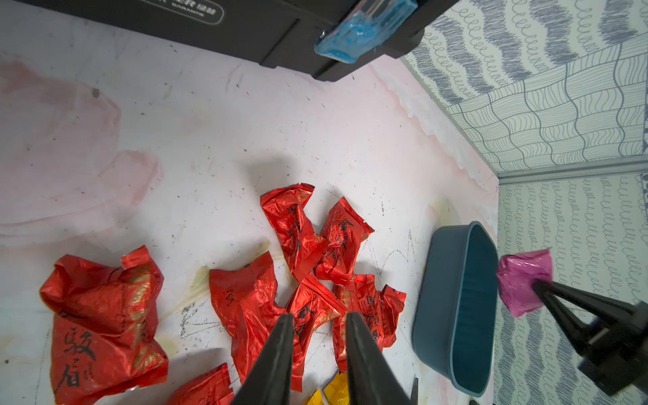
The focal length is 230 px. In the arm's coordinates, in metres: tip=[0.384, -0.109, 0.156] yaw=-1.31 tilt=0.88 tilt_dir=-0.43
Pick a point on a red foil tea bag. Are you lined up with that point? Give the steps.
Red foil tea bag: at (244, 290)
Where the gripper would land if lowered vertically: (234, 283)
Offset right in the image ≈ 0.005 m
Offset up in the image ≈ -0.004 m
Image right, in the arm's axes = (cos(yaw), sin(yaw)) = (cos(-1.31), sin(-1.31)) = (0.258, -0.966)
Image up, in the arm's axes = (-sin(yaw), cos(yaw)) = (0.966, 0.258)
Move = offset right × image right + offset up × image up = 0.005 × (0.258, -0.966) + (-0.004) × (0.966, 0.258) = (-0.003, -0.006) m
Goal = tip + move = (0.384, -0.109) + (-0.003, -0.006) = (0.381, -0.115) m
Distance to move = √((-0.003)² + (-0.006)²) = 0.007 m
Lined up (within 0.02 m)? 0.007 < 0.02, so yes
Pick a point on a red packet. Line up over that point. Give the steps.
Red packet: at (304, 245)
Where the gripper would land if lowered vertically: (234, 283)
Offset right in the image ≈ 0.069 m
Offset up in the image ≈ 0.027 m
Image right, in the arm's axes = (cos(yaw), sin(yaw)) = (cos(-1.31), sin(-1.31)) = (0.258, -0.966)
Image up, in the arm's axes = (-sin(yaw), cos(yaw)) = (0.966, 0.258)
Move = offset right × image right + offset up × image up = 0.069 × (0.258, -0.966) + 0.027 × (0.966, 0.258) = (0.044, -0.060) m
Goal = tip + move = (0.384, -0.109) + (0.044, -0.060) = (0.428, -0.169) m
Distance to move = √(0.044² + (-0.060)²) = 0.074 m
Already lined up (within 0.02 m)? 0.074 ≥ 0.02, so no
